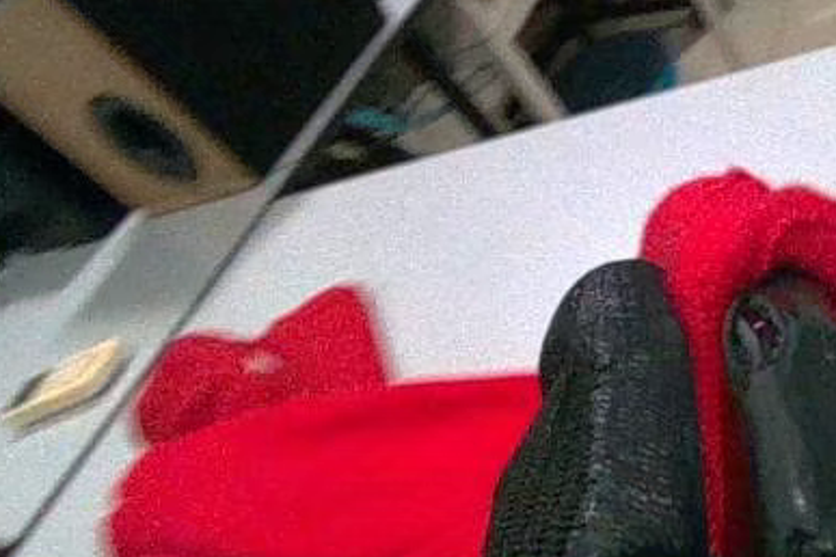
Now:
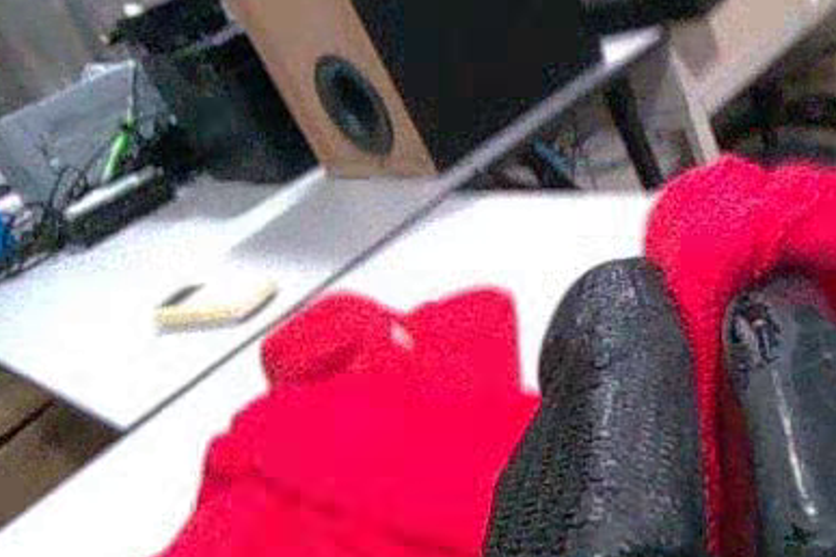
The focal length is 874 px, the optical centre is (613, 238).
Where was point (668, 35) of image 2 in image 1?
out of view
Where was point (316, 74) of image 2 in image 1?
[91, 119]
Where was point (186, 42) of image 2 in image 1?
out of view
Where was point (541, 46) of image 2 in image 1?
[319, 21]
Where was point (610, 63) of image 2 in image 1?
[395, 20]
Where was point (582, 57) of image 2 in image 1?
[364, 23]
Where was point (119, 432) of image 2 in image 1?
[7, 548]
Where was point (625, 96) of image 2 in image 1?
[424, 46]
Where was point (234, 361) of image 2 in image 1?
[105, 438]
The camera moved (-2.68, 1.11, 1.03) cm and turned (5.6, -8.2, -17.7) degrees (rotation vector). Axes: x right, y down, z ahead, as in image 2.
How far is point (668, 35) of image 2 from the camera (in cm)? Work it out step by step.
Same point in image 1: out of view, so can't triangulate
Depth ≈ 107.1 cm
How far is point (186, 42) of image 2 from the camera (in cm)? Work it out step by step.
Same point in image 1: out of view, so can't triangulate
Depth ≈ 107.5 cm
